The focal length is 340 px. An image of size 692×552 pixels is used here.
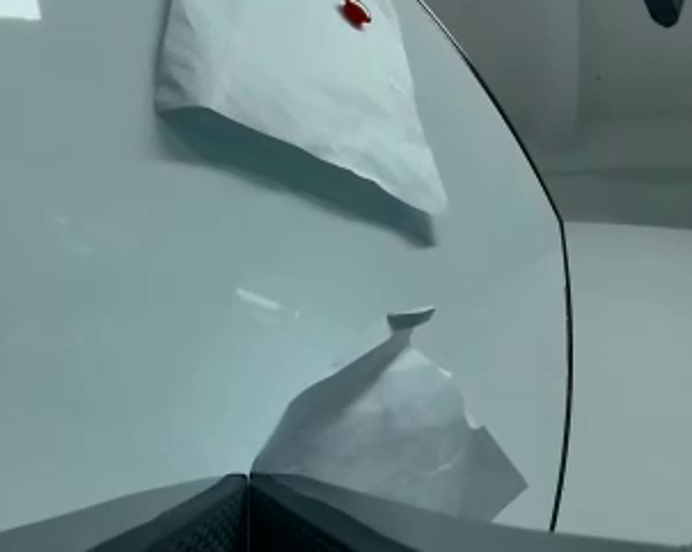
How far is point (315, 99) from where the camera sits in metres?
0.18

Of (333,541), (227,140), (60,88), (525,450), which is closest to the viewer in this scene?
(333,541)

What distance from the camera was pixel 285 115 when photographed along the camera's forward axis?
15.8 centimetres

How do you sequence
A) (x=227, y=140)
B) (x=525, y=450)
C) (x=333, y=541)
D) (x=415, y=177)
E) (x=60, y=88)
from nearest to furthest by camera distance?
(x=333, y=541)
(x=60, y=88)
(x=227, y=140)
(x=415, y=177)
(x=525, y=450)

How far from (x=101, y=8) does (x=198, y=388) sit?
0.17 meters

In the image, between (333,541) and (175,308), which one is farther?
(175,308)

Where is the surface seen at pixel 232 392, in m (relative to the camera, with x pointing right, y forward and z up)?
(-0.041, 0.118, -0.044)

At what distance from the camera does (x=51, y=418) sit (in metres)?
0.07

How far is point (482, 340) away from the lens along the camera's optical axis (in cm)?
28.4

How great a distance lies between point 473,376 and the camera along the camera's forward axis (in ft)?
0.86

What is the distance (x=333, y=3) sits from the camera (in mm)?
251

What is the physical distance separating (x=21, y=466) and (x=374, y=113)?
0.26 meters

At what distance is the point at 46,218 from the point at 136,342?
0.168 feet

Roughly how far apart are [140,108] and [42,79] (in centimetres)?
4.0

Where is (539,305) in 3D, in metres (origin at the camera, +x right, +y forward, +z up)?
(0.249, 0.440, -0.034)

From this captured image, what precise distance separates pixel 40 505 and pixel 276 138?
0.18 meters

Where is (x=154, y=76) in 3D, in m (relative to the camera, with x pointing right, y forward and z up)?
(-0.076, 0.123, 0.089)

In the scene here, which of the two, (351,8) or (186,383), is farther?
(351,8)

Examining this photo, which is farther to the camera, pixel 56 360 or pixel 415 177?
pixel 415 177

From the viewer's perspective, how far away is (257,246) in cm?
14.2

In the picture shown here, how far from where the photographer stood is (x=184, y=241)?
11.8 cm

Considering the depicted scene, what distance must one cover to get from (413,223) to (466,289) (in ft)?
0.25

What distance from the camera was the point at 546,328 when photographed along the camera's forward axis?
45.2 cm
